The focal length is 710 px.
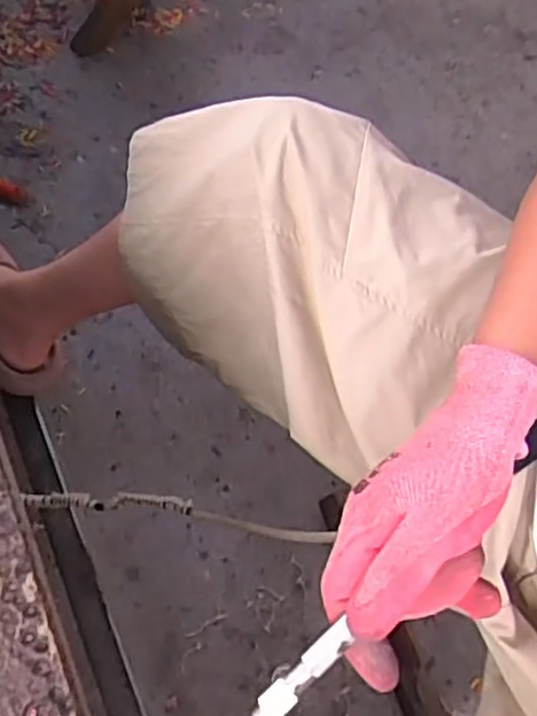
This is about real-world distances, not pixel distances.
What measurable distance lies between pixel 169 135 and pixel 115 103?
587 mm

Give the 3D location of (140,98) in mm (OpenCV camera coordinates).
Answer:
(-216, -438, 1164)

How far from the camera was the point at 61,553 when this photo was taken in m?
0.758

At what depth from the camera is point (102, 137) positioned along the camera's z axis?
1126mm

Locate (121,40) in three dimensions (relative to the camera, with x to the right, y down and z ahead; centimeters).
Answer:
(-25.7, -55.2, 119.3)

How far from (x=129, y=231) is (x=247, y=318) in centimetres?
14.0

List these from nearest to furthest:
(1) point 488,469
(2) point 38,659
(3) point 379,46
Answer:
(1) point 488,469
(2) point 38,659
(3) point 379,46

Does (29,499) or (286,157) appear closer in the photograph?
(286,157)

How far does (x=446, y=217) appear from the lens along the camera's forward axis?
1.762ft

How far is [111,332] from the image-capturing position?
3.315 ft

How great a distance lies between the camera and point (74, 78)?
116.4 centimetres

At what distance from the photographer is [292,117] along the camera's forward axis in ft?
1.800

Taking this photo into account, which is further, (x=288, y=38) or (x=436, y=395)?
(x=288, y=38)

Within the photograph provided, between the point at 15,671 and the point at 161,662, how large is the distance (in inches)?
21.37

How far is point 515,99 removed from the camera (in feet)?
3.992

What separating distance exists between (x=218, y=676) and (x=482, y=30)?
3.803 ft

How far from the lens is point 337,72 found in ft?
3.987

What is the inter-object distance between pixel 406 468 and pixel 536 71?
1156 millimetres

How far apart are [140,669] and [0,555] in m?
0.543

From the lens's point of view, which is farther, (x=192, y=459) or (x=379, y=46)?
(x=379, y=46)

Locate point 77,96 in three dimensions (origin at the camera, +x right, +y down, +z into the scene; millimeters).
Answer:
(-320, -437, 1154)

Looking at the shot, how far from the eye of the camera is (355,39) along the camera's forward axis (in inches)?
48.58

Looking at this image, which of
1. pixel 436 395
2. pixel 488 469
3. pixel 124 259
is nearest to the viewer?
pixel 488 469
